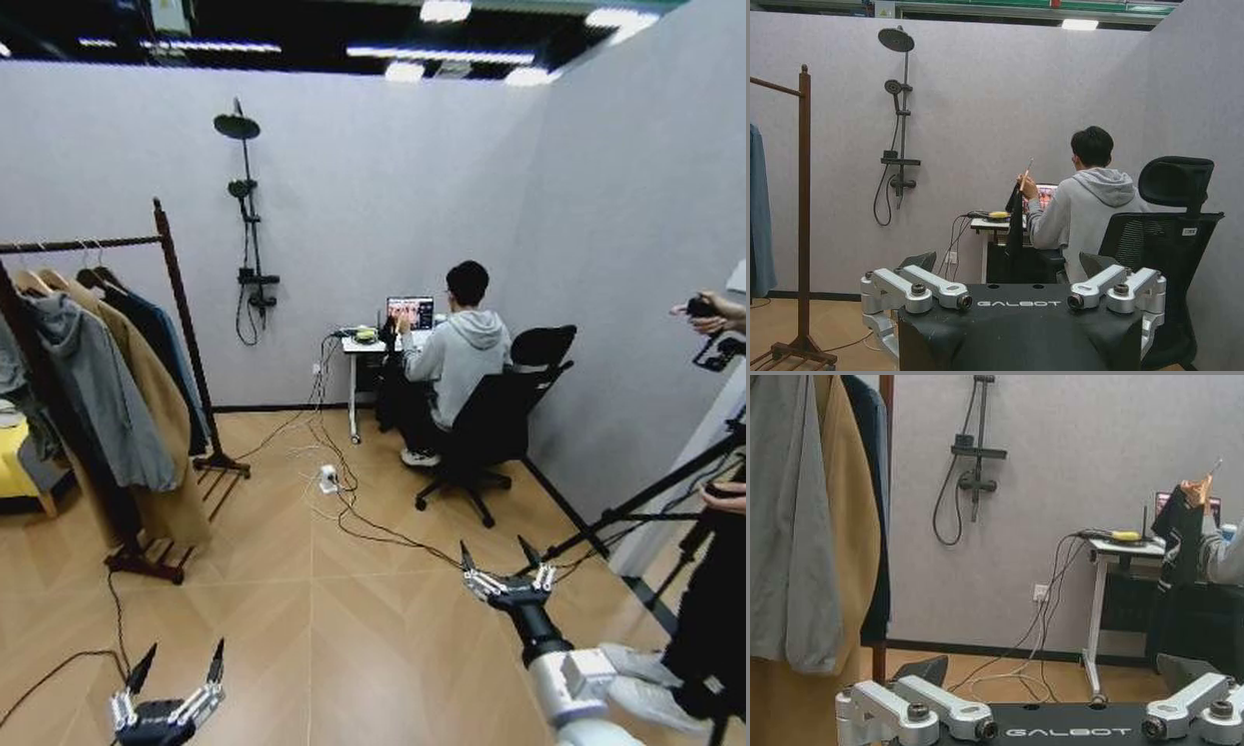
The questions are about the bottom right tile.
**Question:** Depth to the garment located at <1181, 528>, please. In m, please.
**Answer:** The garment located at <1181, 528> sits about 1.499 m away.

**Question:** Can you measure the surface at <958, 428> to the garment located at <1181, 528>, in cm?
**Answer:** 124.4 cm

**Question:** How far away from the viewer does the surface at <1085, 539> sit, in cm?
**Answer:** Maybe 208.7 cm.

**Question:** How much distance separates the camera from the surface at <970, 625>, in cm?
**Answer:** Somewhere near 244.8 cm.

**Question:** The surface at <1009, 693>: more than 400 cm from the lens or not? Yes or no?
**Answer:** No.

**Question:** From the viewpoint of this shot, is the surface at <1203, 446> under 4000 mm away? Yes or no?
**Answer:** Yes.

